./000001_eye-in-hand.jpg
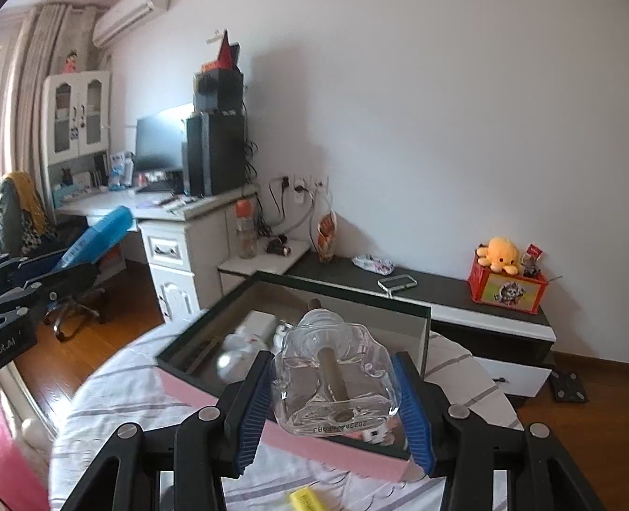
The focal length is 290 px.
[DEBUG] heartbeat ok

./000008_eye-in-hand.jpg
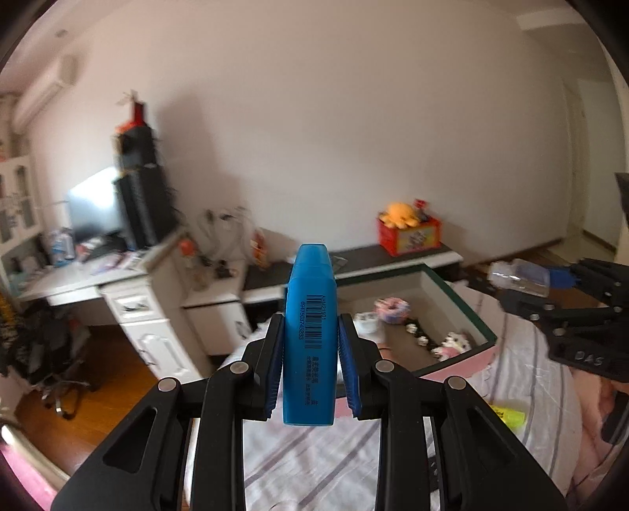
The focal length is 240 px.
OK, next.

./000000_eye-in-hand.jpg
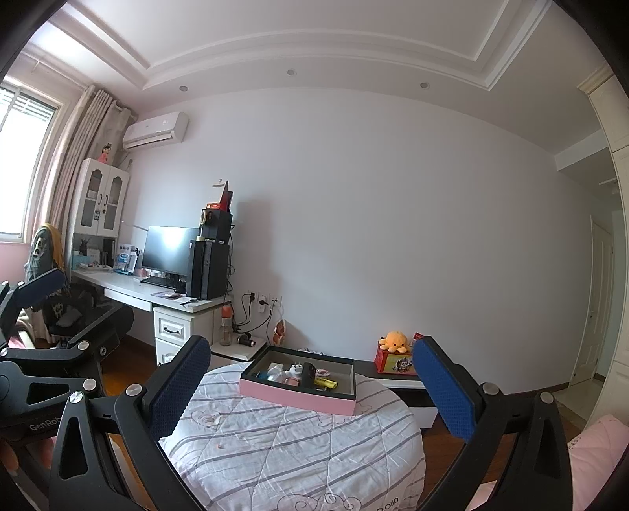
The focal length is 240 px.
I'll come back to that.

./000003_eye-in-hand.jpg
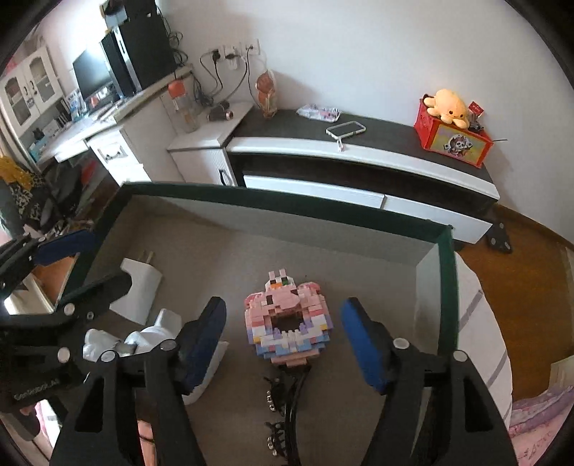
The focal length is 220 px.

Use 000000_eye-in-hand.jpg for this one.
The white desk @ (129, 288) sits 131 cm from the camera.
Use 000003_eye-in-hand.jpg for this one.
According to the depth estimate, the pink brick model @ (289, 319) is 14 cm from the camera.
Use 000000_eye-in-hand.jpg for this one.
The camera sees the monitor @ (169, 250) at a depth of 163 cm.
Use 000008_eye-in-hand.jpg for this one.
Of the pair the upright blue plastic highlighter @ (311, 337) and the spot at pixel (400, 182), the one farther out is the spot at pixel (400, 182).
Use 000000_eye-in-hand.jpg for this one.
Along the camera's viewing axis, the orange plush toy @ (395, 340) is 142 cm out.
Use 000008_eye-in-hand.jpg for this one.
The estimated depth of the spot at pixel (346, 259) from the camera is 130 cm.
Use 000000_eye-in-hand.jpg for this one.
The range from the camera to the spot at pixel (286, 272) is 169 cm.
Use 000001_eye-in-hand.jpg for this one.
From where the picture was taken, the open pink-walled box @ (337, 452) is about 20 cm away.
